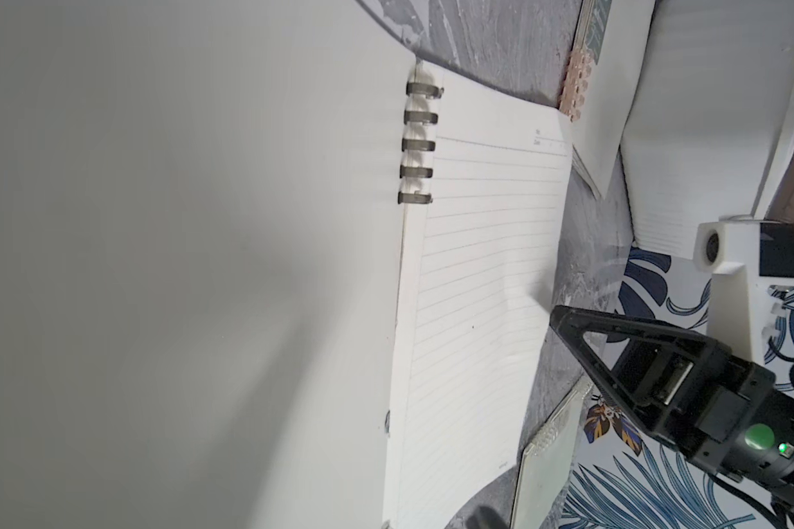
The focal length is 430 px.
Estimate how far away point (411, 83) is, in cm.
17.2
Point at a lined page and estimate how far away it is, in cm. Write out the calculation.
Pixel: (483, 235)
Endpoints: (456, 511), (496, 93)
Size in pixels = √((496 − 456)² + (511 − 93)²) = 420 px
Real size ≈ 25.9 cm
Distance = focal length × real size / size in pixels = 430 × 25.9 / 420 = 26.5 cm
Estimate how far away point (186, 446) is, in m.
0.129
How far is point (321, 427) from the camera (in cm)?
17.3
